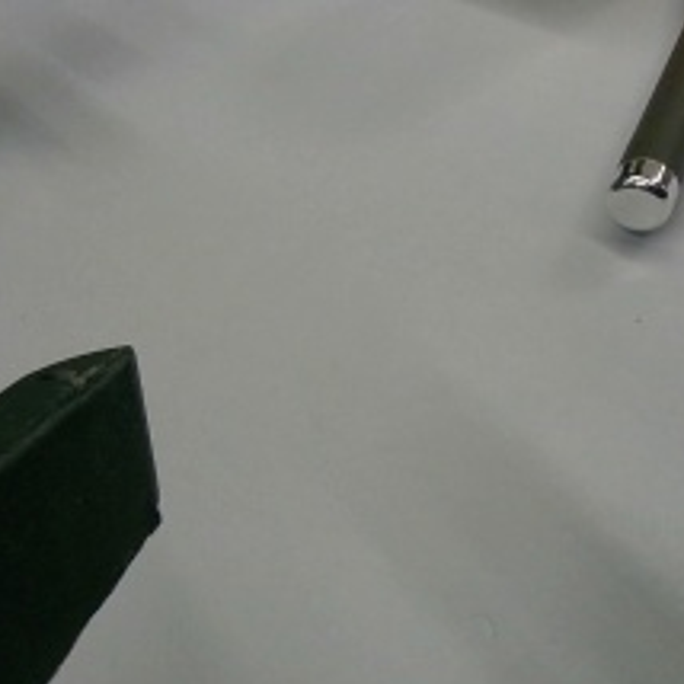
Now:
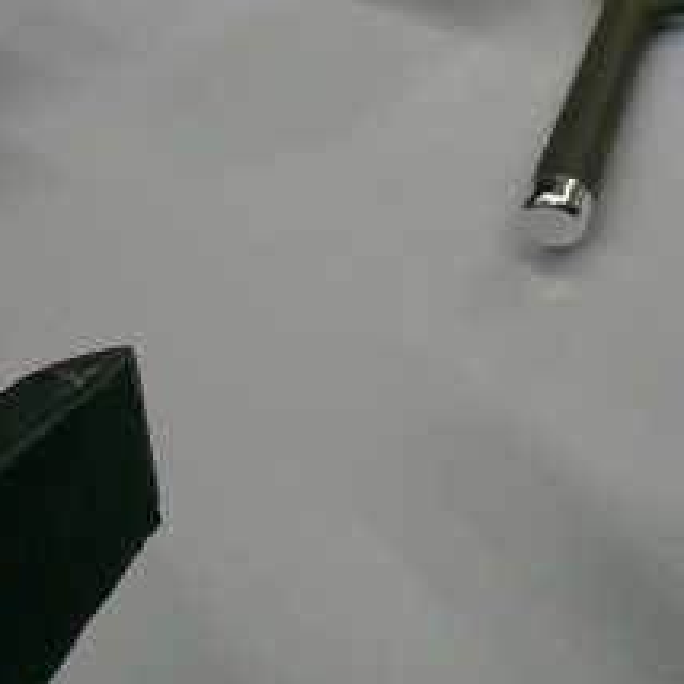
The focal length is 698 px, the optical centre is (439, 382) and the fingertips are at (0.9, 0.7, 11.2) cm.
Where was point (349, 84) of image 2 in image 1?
[436, 72]
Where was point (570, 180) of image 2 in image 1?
[659, 164]
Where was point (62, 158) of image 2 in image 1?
[152, 129]
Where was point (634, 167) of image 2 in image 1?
out of view
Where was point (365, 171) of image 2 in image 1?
[450, 151]
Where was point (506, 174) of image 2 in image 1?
[591, 160]
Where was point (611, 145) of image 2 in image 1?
out of view
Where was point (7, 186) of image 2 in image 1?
[98, 154]
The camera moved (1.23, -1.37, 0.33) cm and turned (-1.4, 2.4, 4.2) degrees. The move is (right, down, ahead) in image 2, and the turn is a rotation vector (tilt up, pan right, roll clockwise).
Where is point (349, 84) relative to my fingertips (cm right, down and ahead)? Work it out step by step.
Match in image 1: (436, 72)
Lens distortion: small
Corrected for the turn = (436, 72) rotated by (1.4, -2.4, -4.2) degrees = (383, 53)
Disparity in x = 383 − 349 = 34 px
Pixels from centre = 383 − 439 = -56 px
Depth = (focal length × move right − pixels from centre × move ahead) / disparity = (698 × 1.23 − (-56) × 0.33) / 34 = (858.54 − (-18.48)) / 34 = 877.02 / 34 = 25.8 cm
Right of the camera = (x − centre x) × depth / focal length = (349 − 439) × 25.8 / 698 = -3.3 cm
Down from the camera = (y − centre y) × depth / focal length = (84 − 382) × 25.8 / 698 = -11.0 cm
Offset = (right, down, depth) − fingertips = (-3.3, -11.0, 25.8) − (0.9, 0.7, 11.2) = (-4.2, -11.7, 14.6) cm
Between the fingers? no
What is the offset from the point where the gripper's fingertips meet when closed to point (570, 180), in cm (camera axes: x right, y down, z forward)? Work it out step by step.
Match in image 1: (659, 164)
Lens distortion: small
Corrected for the turn = (659, 164) rotated by (1.4, -2.4, -4.2) degrees = (612, 133)
Disparity in y = 133 − 180 = -47 px
Pixels from centre = 133 − 382 = -249 px
Depth = (focal length × move down − pixels from centre × move ahead) / disparity = (698 × (-1.37) − (-249) × 0.33) / (-47) = (-956.26 − (-82.17)) / (-47) = -874.09 / (-47) = 18.6 cm
Right of the camera = (x − centre x) × depth / focal length = (570 − 439) × 18.6 / 698 = 3.5 cm
Down from the camera = (y − centre y) × depth / focal length = (180 − 382) × 18.6 / 698 = -5.4 cm
Offset = (right, down, depth) − fingertips = (3.5, -5.4, 18.6) − (0.9, 0.7, 11.2) = (2.6, -6.1, 7.4) cm
Between the fingers? no
